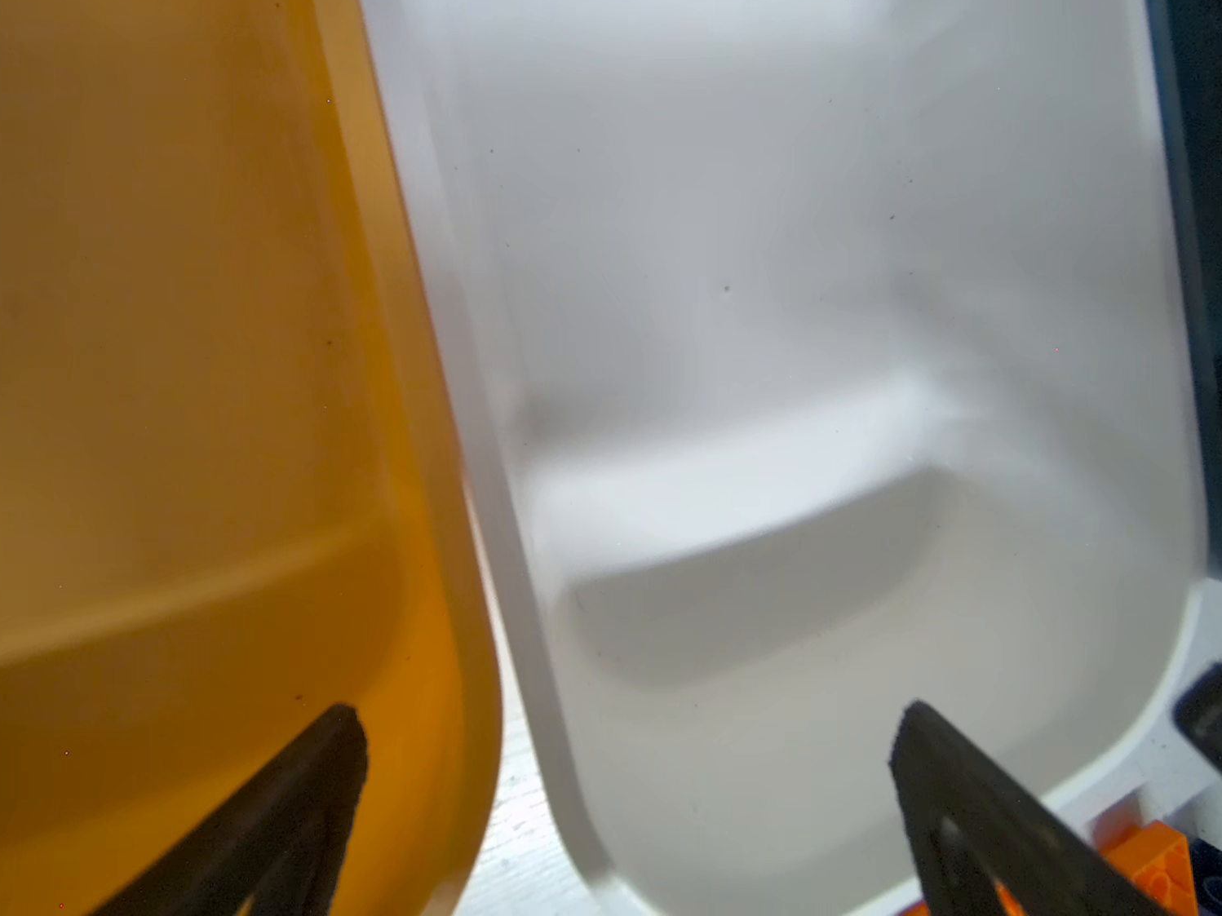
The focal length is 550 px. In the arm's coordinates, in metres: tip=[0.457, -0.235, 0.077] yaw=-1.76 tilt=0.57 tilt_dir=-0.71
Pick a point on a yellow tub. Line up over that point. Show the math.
Yellow tub: at (157, 533)
Where the gripper would land: (554, 619)
Gap right in the picture ≈ -0.090 m
Gap up in the picture ≈ 0.025 m
Picture right, in the arm's axes = (cos(yaw), sin(yaw)) = (cos(-1.76), sin(-1.76)) = (-0.188, -0.982)
Picture up, in the arm's axes = (-sin(yaw), cos(yaw)) = (0.982, -0.188)
Move = gap right × picture right + gap up × picture up = -0.090 × (-0.188, -0.982) + 0.025 × (0.982, -0.188) = (0.041, 0.084) m
Target = tip + move = (0.457, -0.235) + (0.041, 0.084) = (0.498, -0.151) m
Length of the move = √(0.041² + 0.084²) = 0.093 m
Already lined up (within 0.02 m)? 0.093 ≥ 0.02, so no
